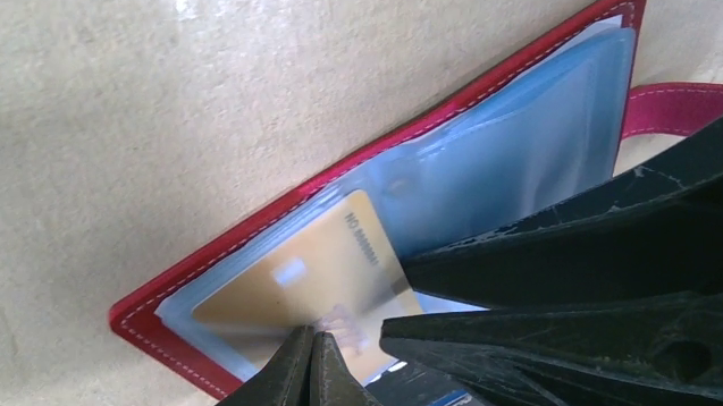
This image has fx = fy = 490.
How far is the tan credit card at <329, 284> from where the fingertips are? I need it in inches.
Around 0.7 in to the tan credit card at <329, 284>.
